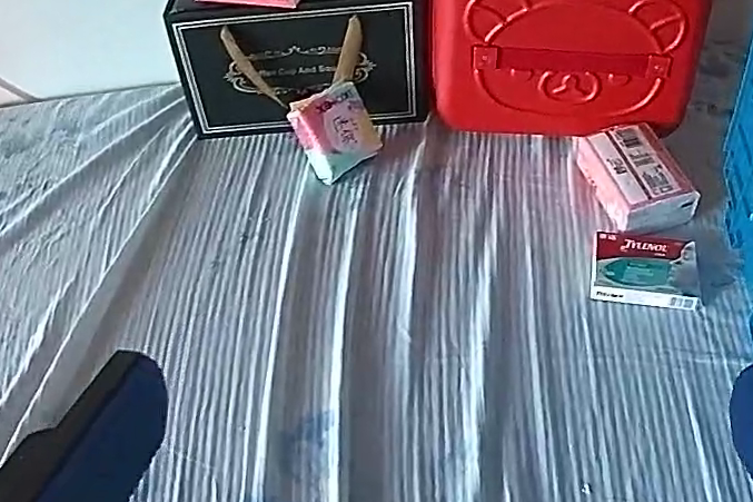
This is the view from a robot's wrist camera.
### Should the camera swing right or left to bring the green-white Tylenol box near 649,265 toward the centre of the view?
Right

### If someone accidentally deleted half the image and the red bear case near 566,39 vanished, which half went, right or left?
Right

